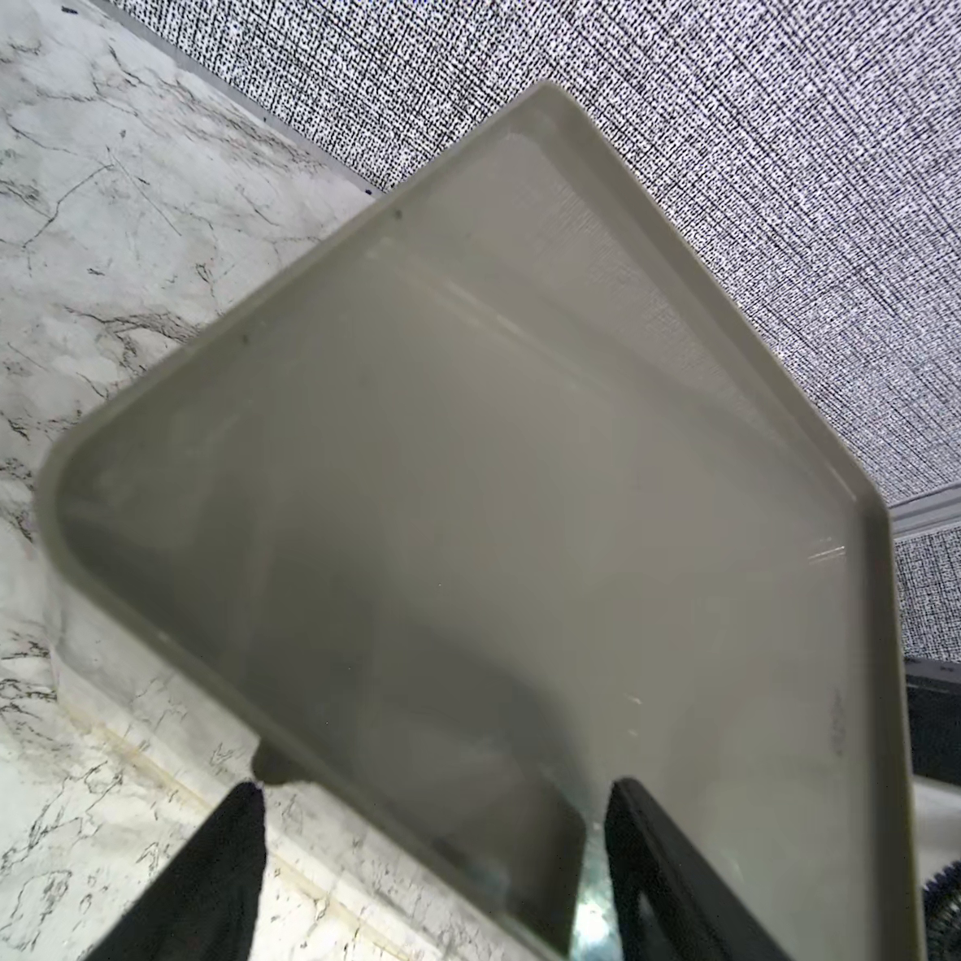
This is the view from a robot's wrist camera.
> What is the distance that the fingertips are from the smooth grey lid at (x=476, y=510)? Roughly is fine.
approx. 2 in
